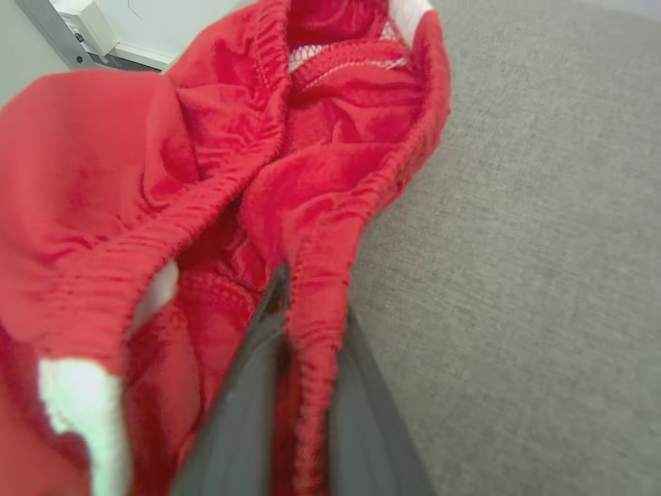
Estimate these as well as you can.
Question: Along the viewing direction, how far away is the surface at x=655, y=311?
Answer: About 0.091 metres.

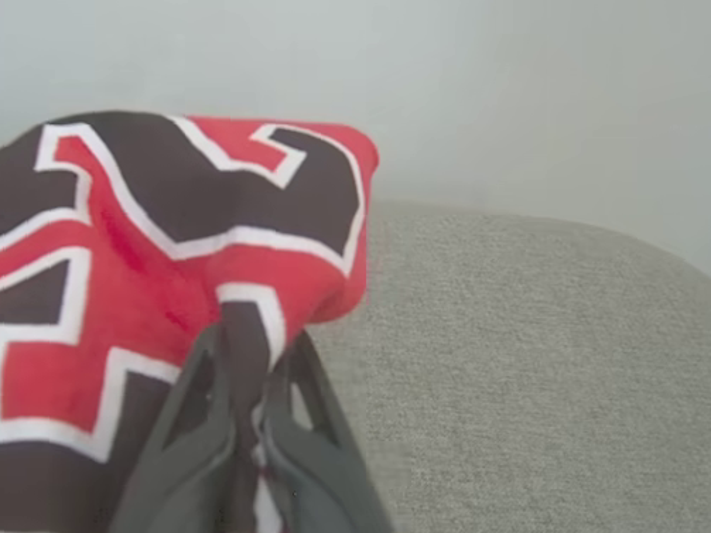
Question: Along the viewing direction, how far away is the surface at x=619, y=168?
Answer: About 0.475 metres.

